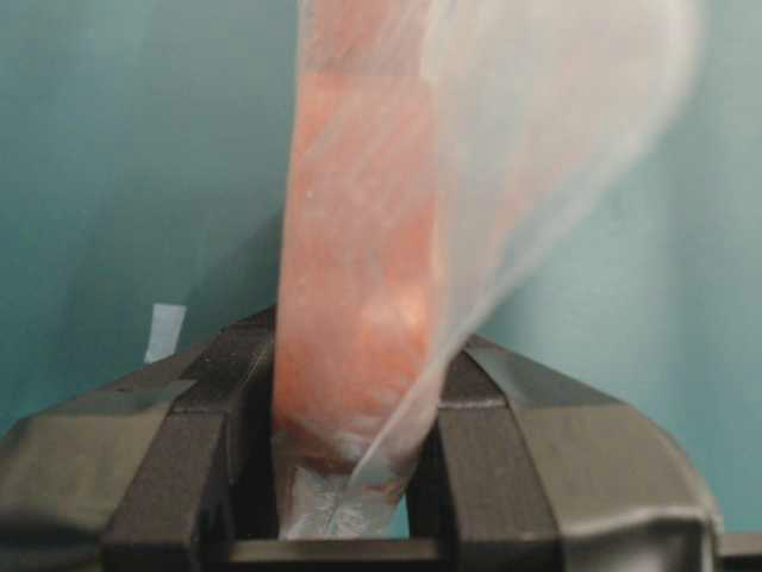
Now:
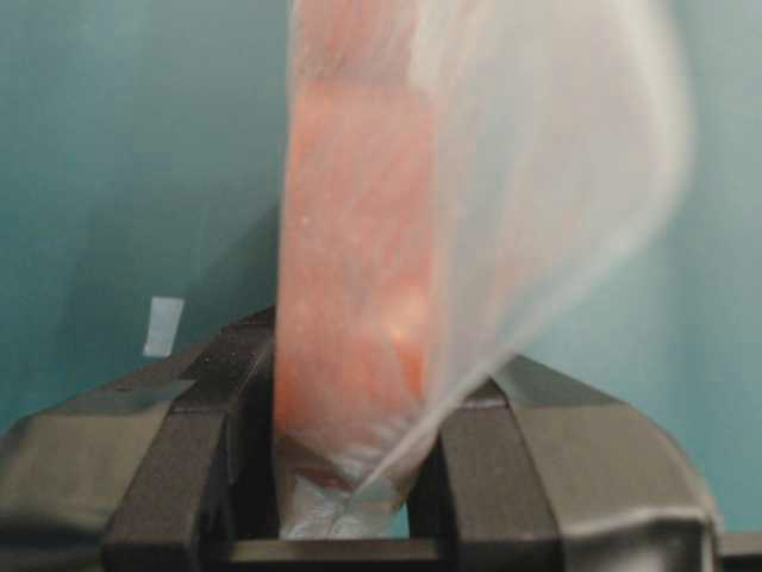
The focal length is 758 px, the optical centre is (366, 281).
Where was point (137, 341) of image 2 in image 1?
[138, 348]
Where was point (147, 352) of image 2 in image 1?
[148, 358]
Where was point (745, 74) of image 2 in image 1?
[747, 91]
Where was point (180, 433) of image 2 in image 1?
on the gripper
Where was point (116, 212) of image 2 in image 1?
[118, 217]
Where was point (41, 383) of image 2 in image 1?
[39, 388]
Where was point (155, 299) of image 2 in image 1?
[156, 306]
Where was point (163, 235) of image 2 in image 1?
[165, 241]
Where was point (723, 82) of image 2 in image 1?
[725, 99]
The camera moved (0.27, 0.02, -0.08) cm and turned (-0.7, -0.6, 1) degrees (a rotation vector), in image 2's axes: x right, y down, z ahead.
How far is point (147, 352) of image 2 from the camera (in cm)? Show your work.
In image 1: (148, 358)
Lens distortion: small
With the camera's turn undone = (148, 358) rotated by (0.7, 0.6, -1) degrees = (158, 352)
Disparity in x = 158 - 147 = 11 px
Pixels from centre = 158 - 366 = -208 px
Depth = (focal length * move right - pixels from centre * move ahead) / disparity = (758 * 0.27 - (-208) * (-0.08)) / 11 = (204.66 - 16.64) / 11 = 188.02 / 11 = 17.1 cm
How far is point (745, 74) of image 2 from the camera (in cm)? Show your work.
In image 1: (747, 91)
Lens distortion: small
With the camera's turn undone = (747, 91) rotated by (0.7, 0.6, -1) degrees = (755, 73)
Disparity in x = 755 - 745 = 10 px
Pixels from centre = 755 - 366 = 389 px
Depth = (focal length * move right - pixels from centre * move ahead) / disparity = (758 * 0.27 - 389 * (-0.08)) / 10 = (204.66 - (-31.12)) / 10 = 235.78 / 10 = 23.6 cm
